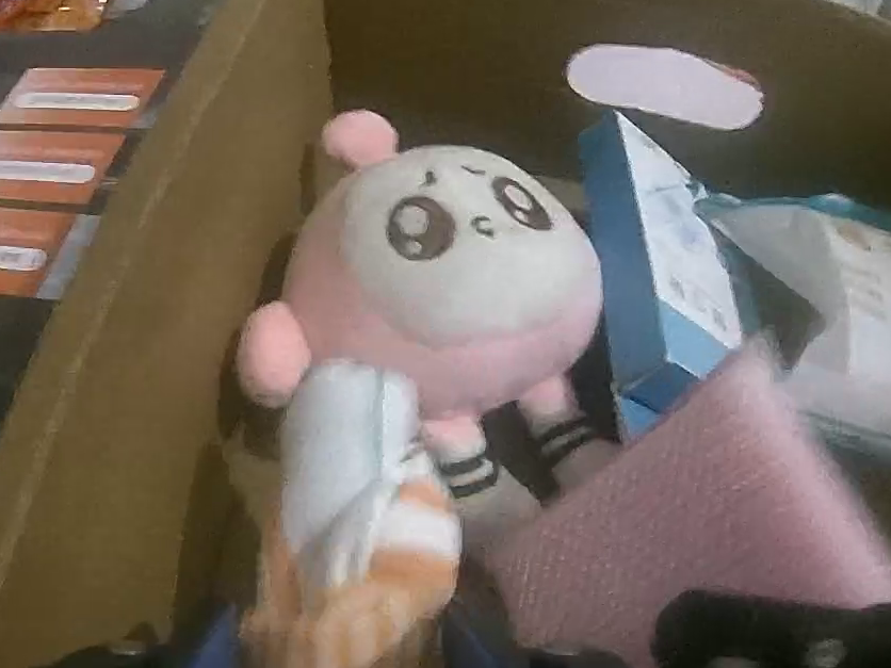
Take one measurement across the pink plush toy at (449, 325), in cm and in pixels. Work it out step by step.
Actual span ≈ 9.3 cm
Endpoints: (303, 227), (581, 414)
Span in the image = √((581 − 303)² + (414 − 227)²) = 335 px
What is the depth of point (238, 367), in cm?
20.8
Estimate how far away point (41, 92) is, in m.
0.433
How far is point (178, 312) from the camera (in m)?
0.175
